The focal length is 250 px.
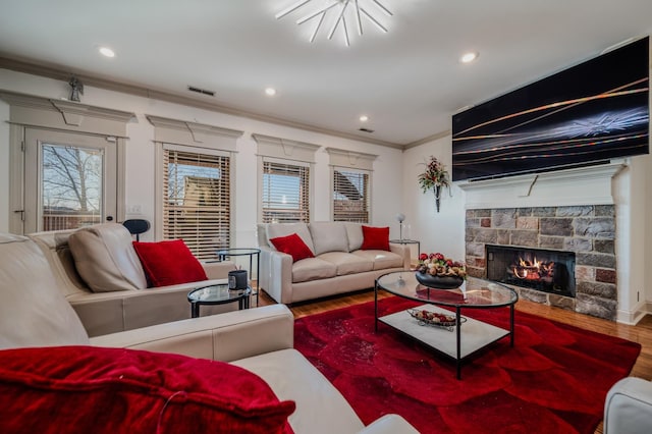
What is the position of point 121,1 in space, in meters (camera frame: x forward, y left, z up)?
(1.97, 1.60, 1.68)

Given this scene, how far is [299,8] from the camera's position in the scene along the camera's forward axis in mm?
2035

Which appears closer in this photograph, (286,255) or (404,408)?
(404,408)

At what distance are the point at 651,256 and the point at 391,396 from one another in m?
3.30

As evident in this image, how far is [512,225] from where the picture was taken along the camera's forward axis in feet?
11.0

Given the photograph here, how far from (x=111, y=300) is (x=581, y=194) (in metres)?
4.22

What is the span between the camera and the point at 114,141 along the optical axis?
123 inches

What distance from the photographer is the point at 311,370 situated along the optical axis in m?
0.97

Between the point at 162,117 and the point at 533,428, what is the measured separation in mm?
4495

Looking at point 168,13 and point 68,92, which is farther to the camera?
point 68,92

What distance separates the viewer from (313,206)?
15.1 feet

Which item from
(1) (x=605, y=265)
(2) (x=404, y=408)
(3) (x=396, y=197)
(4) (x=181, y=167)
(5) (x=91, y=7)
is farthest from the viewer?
(3) (x=396, y=197)

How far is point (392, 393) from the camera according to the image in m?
1.47

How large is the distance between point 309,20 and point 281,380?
2594mm

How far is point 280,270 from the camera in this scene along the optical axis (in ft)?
9.07

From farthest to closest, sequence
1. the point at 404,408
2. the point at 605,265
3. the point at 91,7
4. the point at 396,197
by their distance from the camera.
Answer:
1. the point at 396,197
2. the point at 605,265
3. the point at 91,7
4. the point at 404,408

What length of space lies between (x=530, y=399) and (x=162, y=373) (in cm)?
192

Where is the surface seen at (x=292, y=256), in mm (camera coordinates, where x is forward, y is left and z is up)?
(3160, 414, -490)

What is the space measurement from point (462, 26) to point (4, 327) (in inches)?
124

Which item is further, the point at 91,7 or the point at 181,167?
the point at 181,167

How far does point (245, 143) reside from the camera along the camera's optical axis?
3.94 m

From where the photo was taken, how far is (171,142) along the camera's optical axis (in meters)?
3.44

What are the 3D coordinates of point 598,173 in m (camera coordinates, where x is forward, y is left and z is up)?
(2.59, -2.79, 0.44)
